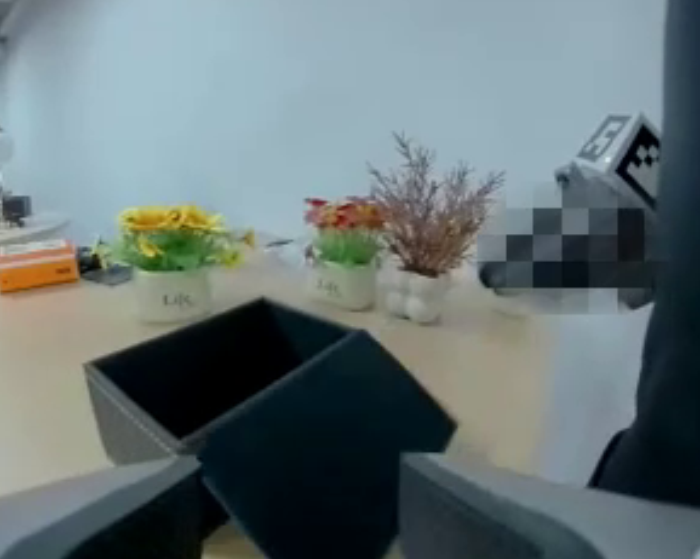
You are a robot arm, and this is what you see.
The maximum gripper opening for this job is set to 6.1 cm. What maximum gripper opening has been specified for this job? 6.1 cm
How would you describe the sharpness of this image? The image is somewhat soft and lacks fine detail, and one area at the right is pixelated.
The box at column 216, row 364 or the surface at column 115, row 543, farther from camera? box at column 216, row 364
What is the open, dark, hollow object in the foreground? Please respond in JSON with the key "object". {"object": "box"}
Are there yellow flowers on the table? Yes, there are.
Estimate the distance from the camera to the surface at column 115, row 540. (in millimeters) 64
